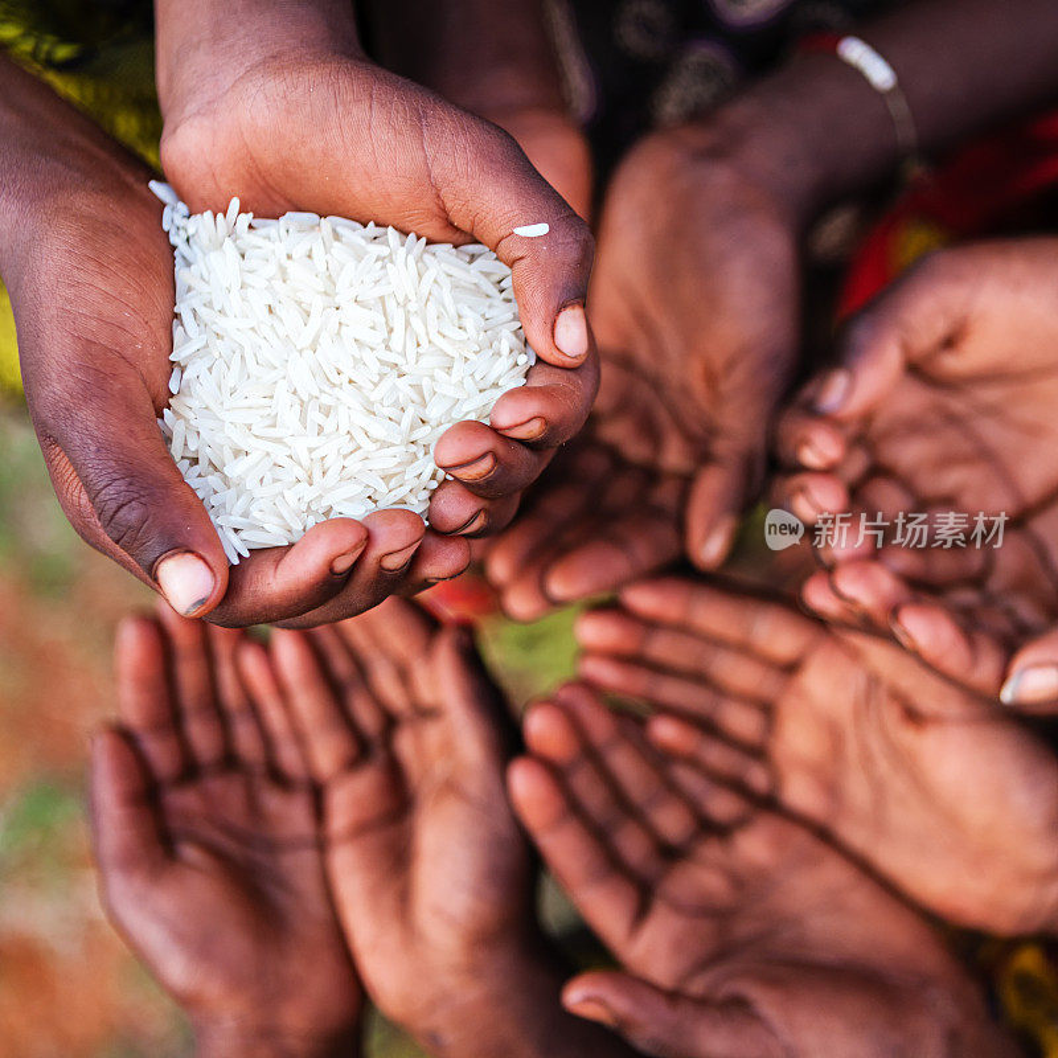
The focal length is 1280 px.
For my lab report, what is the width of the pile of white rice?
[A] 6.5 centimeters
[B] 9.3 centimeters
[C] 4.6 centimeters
[B] 9.3 centimeters
